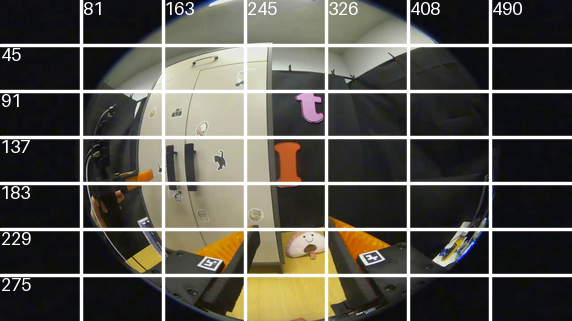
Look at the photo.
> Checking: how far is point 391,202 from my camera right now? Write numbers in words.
seventy-eight centimetres
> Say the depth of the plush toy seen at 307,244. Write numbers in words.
sixty centimetres
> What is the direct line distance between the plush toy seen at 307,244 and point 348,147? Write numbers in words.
eighty centimetres
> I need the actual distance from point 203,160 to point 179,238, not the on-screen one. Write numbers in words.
thirty-seven centimetres
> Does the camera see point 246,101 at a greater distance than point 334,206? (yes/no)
no
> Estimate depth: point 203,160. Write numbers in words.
thirty-six centimetres
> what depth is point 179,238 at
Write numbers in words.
thirty-five centimetres
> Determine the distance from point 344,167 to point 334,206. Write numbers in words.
thirty-four centimetres
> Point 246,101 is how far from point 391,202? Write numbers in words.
one hundred eight centimetres
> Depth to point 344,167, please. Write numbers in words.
one hundred centimetres
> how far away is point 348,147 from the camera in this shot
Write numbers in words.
one hundred centimetres
